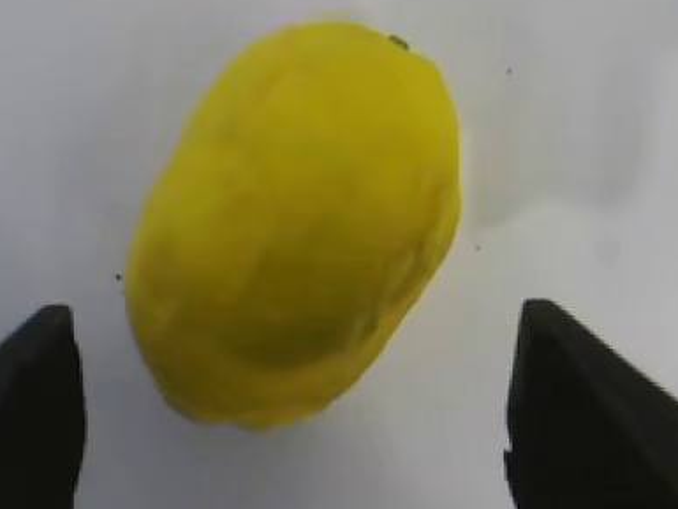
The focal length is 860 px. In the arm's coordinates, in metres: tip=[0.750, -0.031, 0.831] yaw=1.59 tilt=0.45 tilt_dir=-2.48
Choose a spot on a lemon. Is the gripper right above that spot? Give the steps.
Lemon: pixel (296, 222)
Where the gripper would land: (299, 351)
Offset right in the image ≈ 0.000 m
Offset up in the image ≈ 0.020 m
Image right, in the arm's axes = (cos(yaw), sin(yaw)) = (cos(1.59), sin(1.59)) = (-0.019, 1.000)
Image up, in the arm's axes = (-sin(yaw), cos(yaw)) = (-1.000, -0.019)
Move = offset right * image right + offset up * image up = 0.000 * (-0.019, 1.000) + 0.020 * (-1.000, -0.019) = (-0.020, 0.000) m
Goal = tip + move = (0.750, -0.031) + (-0.020, 0.000) = (0.730, -0.031) m
Distance to move = sqrt((-0.020)^2 + 0.000^2) = 0.02000 m
Lined up (within 0.02 m)? 0.02000 >= 0.02, so no
